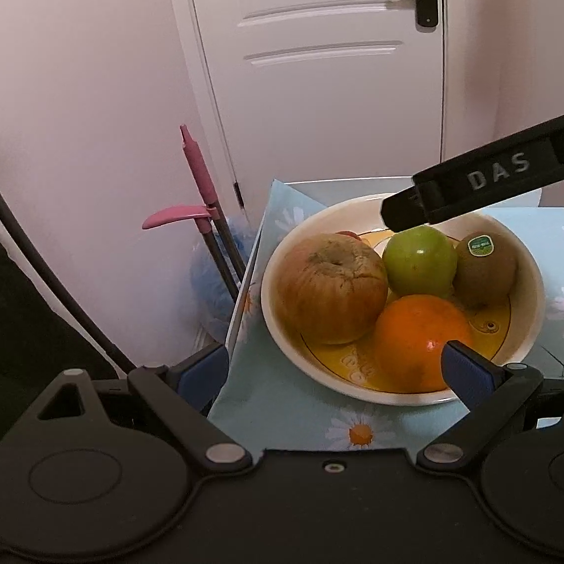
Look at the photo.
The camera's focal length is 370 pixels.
Q1. After a left-right flip of the image, is the brown apple seen at (332, 287) to the left or right of the green apple seen at (420, 258)?
A1. Right

Q2. To pass between the kiwi and the brown apple seen at (332, 287) without going around either, which side of the brown apple seen at (332, 287) should the fingers skim past, right or left?
A2. Right

